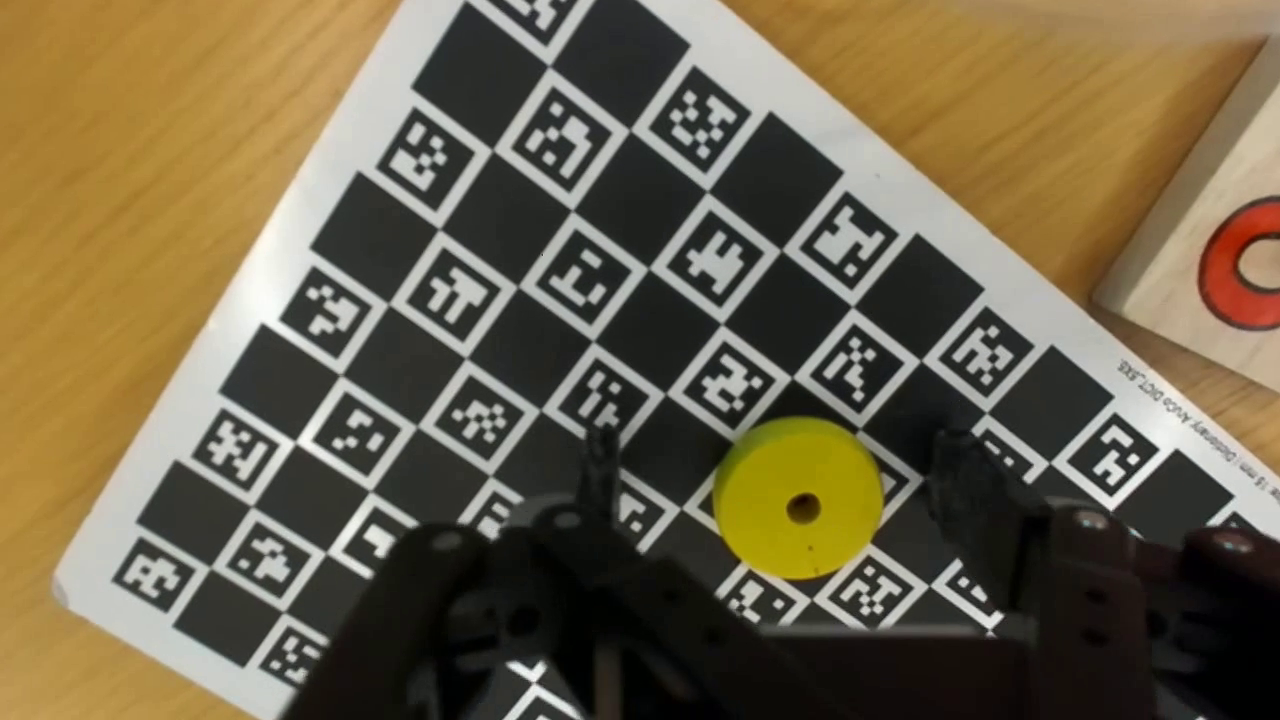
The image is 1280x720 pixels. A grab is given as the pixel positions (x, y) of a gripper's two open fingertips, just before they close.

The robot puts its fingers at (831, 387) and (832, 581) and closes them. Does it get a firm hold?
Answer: Yes

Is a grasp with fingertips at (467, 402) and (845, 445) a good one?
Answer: No

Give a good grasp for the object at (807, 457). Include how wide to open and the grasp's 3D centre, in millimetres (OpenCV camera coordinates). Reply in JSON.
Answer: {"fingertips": [[674, 540], [916, 438]], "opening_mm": 59, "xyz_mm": [34, 29, 167]}

